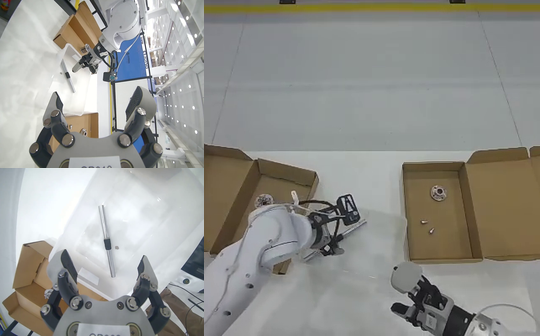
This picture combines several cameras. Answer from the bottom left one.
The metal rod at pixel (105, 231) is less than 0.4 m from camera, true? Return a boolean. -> True
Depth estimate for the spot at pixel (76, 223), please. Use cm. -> That's 22.2 cm.
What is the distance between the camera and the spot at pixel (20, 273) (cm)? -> Close to 23.3 cm.
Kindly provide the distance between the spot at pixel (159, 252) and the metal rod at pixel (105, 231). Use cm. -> Roughly 18.4 cm in a straight line.
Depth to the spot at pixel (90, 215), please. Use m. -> I'd say 0.213 m.
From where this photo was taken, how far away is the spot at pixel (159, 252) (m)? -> That's 0.235 m.
